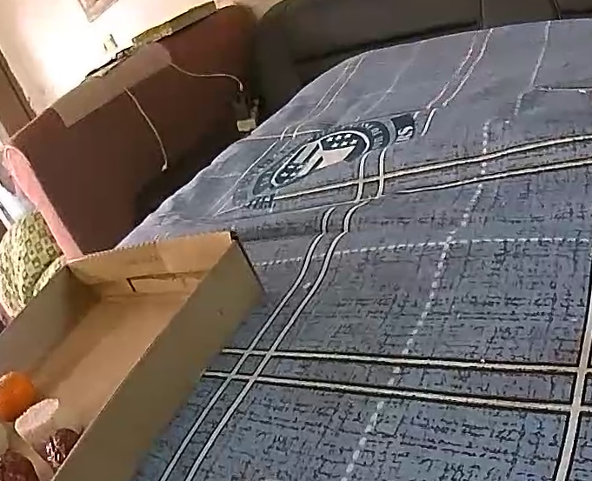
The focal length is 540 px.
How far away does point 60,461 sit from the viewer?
0.729 feet

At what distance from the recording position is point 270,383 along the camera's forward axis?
0.748 feet

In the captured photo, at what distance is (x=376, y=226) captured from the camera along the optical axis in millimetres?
294

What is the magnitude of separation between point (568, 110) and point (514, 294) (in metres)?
0.19

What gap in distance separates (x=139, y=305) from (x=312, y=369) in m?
0.17

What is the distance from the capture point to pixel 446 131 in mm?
370

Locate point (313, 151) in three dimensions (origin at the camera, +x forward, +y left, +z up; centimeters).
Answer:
(46.1, -1.3, 7.7)

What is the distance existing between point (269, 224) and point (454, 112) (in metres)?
0.17

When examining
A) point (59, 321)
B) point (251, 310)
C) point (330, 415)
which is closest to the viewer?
point (330, 415)

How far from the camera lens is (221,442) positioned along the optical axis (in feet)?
0.69

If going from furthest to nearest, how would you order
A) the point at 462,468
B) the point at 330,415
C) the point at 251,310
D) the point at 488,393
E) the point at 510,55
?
the point at 510,55 > the point at 251,310 > the point at 330,415 > the point at 488,393 > the point at 462,468

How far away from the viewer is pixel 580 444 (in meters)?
0.14

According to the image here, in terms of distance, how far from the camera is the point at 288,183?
395 mm

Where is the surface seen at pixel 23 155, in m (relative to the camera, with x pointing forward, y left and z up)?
(1.383, 0.782, 0.275)

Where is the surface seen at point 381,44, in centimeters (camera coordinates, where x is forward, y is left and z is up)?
(143.0, -21.2, 55.8)

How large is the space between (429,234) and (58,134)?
1444 millimetres

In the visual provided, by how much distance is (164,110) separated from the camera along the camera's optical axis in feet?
5.44

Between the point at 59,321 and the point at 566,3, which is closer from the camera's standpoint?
the point at 59,321

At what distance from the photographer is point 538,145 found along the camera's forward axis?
0.30 m

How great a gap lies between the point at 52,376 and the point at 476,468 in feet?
0.97

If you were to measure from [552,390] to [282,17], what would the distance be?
1705 millimetres

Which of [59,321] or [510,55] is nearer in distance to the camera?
[59,321]

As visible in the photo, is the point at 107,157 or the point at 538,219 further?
the point at 107,157
